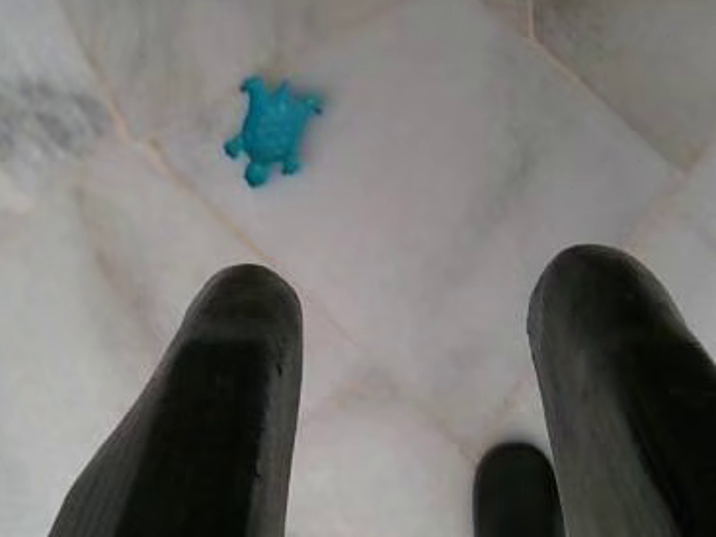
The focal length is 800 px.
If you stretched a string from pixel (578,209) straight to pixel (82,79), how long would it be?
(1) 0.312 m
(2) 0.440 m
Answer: 2
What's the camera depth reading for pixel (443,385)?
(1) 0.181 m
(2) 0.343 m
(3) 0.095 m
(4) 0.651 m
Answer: 4
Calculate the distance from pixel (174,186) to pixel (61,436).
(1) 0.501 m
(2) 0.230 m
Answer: 2
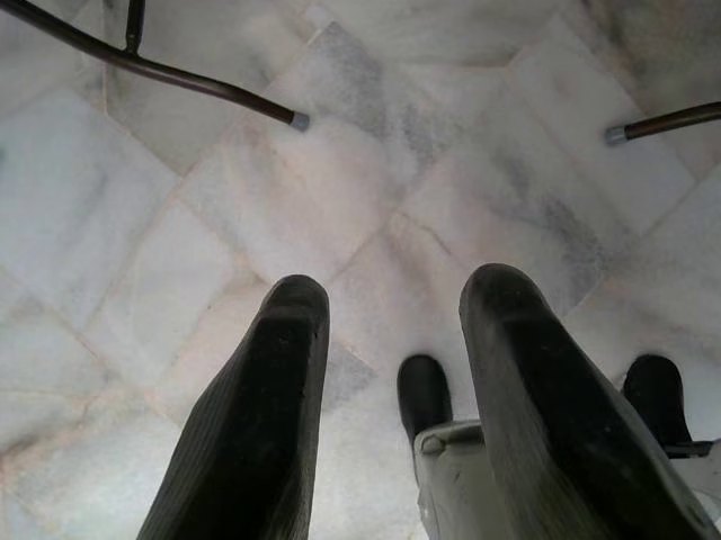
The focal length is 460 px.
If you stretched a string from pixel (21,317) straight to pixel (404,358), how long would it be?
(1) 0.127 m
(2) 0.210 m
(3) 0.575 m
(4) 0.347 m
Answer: 3
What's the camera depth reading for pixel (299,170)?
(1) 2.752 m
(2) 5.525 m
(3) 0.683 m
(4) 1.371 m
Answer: 3
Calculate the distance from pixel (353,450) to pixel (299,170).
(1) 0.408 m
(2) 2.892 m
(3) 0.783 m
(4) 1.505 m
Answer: 1
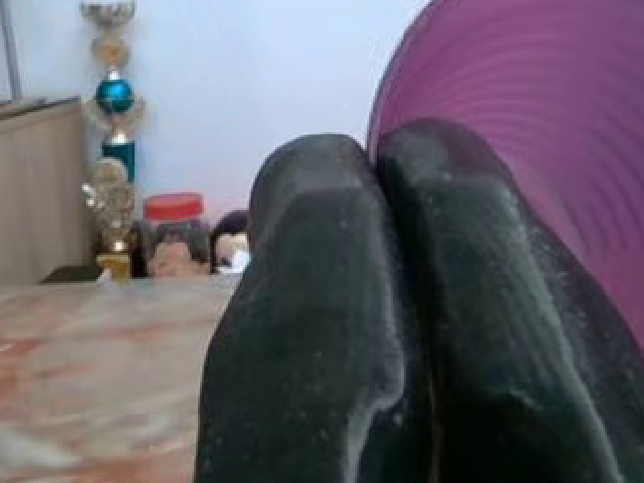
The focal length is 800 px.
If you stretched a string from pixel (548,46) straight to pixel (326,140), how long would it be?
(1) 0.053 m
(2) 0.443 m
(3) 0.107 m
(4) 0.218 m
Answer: 1
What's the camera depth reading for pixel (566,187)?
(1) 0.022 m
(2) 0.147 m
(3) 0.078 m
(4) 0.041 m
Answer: 2
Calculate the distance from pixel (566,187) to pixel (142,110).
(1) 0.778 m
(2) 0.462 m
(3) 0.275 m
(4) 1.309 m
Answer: 4
